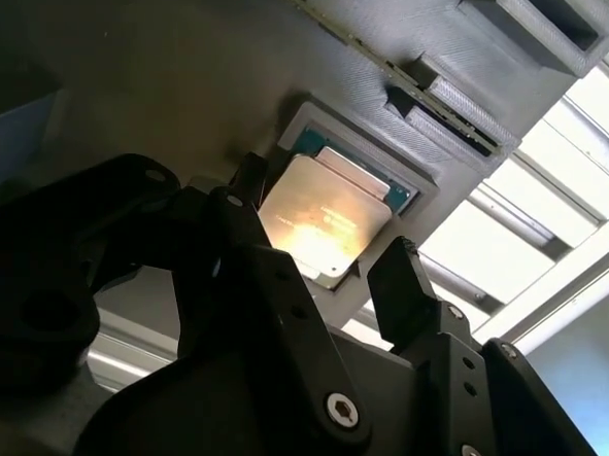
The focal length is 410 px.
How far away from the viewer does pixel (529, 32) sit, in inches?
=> Its depth is about 4.2 inches.
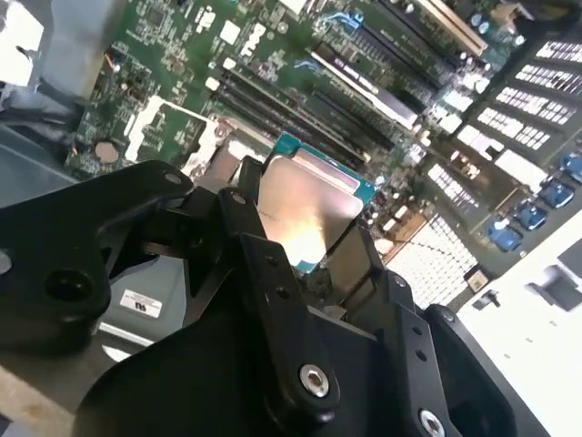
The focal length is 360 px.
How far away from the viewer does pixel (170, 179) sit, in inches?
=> Its depth is about 4.1 inches.
